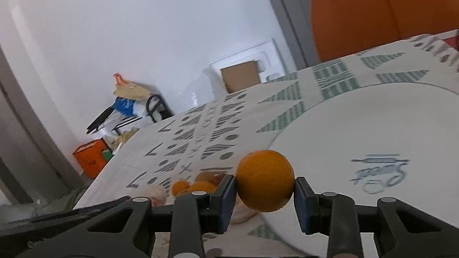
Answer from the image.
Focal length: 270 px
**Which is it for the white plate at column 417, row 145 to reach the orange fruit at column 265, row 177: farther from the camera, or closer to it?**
closer

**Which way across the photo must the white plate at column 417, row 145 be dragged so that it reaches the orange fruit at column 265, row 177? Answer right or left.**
left

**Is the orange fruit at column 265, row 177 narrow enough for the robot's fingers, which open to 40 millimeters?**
Yes

